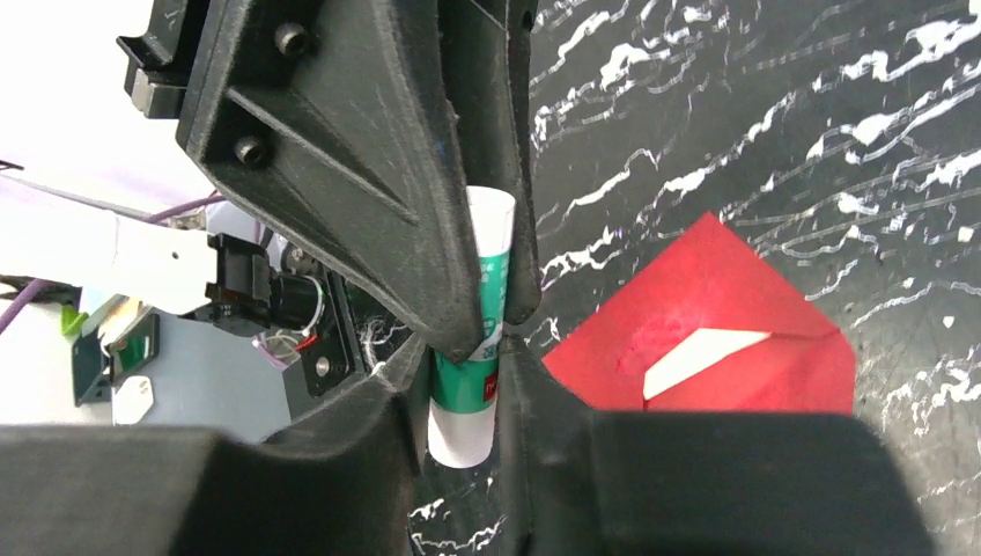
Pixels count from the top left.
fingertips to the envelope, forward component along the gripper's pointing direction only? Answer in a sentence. The axial distance from the jaws to the envelope is 0.099 m.
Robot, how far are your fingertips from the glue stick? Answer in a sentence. The glue stick is located 0.017 m from the end effector's fingertips.
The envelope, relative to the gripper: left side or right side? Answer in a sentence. Relative to my fingers, the envelope is on my right.
